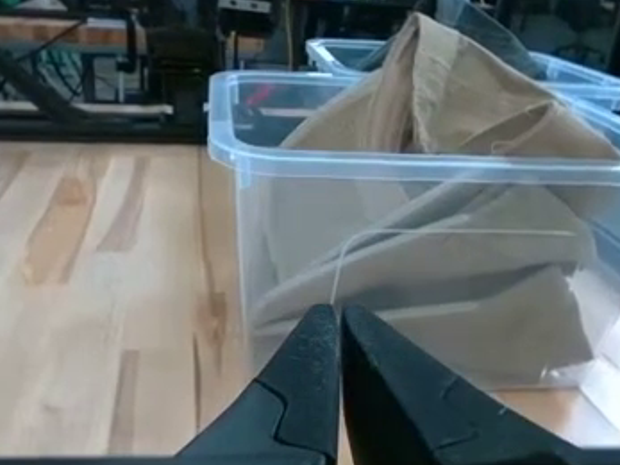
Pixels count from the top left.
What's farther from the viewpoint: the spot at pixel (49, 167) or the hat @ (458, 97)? Comparing the spot at pixel (49, 167) with the hat @ (458, 97), the object at greater depth is the spot at pixel (49, 167).
